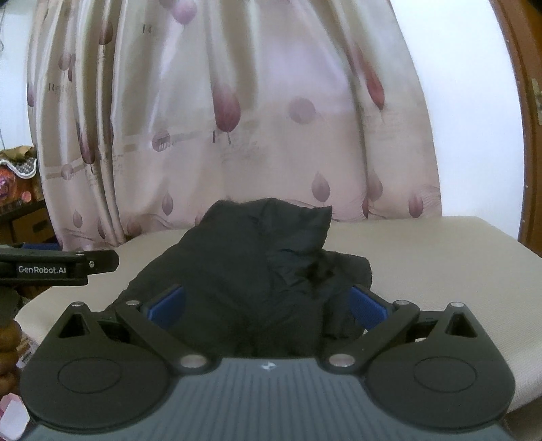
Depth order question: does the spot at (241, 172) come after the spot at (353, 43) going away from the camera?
Yes.
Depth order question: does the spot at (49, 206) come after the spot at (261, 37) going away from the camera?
Yes.
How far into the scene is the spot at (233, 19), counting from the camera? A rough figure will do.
22 inches.
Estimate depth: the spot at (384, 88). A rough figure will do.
23 inches.
